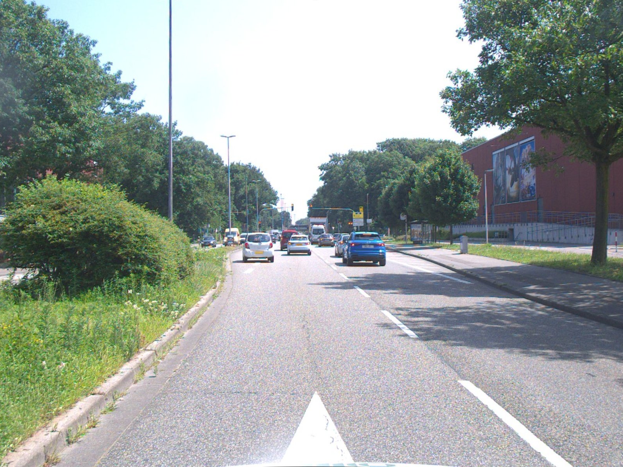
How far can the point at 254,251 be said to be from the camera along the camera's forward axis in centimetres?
3262

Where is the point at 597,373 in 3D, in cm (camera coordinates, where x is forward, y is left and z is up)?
(696, -316, -148)

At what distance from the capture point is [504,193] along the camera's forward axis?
246 ft

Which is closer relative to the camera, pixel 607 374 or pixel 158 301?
pixel 607 374

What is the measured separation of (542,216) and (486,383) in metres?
61.5

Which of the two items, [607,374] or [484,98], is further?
[484,98]

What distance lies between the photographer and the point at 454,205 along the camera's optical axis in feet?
176

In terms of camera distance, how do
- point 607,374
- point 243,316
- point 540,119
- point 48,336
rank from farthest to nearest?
point 540,119 > point 243,316 > point 607,374 > point 48,336

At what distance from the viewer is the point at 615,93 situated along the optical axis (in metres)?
17.8

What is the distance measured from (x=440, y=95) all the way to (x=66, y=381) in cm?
1952

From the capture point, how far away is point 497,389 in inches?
246

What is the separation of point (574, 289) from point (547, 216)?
5022 cm

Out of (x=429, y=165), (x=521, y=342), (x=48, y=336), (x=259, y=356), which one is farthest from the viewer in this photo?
(x=429, y=165)

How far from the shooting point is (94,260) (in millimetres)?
10651

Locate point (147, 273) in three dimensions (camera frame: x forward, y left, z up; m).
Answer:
(10.85, 2.82, -0.65)

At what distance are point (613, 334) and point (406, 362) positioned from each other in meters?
4.13

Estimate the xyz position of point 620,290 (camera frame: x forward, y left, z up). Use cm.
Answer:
(1456, -717, -127)

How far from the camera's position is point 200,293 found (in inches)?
528

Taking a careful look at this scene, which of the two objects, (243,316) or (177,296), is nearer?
(177,296)

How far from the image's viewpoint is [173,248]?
12640mm

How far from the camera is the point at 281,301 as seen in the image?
13.9 meters

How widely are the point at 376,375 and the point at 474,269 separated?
61.9ft

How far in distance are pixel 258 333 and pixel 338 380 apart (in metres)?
3.00
